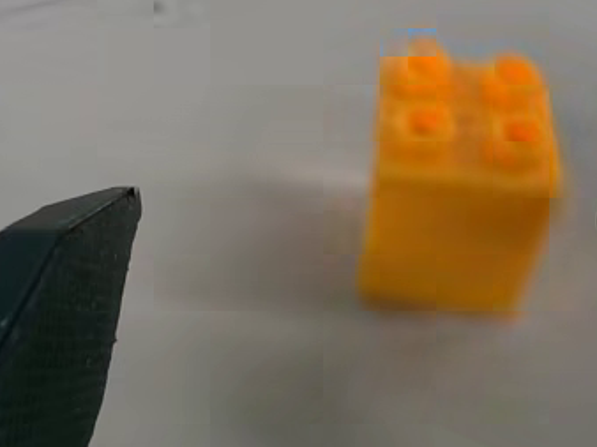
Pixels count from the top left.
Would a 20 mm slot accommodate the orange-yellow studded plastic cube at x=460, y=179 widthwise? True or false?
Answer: false
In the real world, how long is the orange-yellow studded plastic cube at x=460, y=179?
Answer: 49 mm
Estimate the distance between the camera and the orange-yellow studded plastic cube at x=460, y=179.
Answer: 117 mm
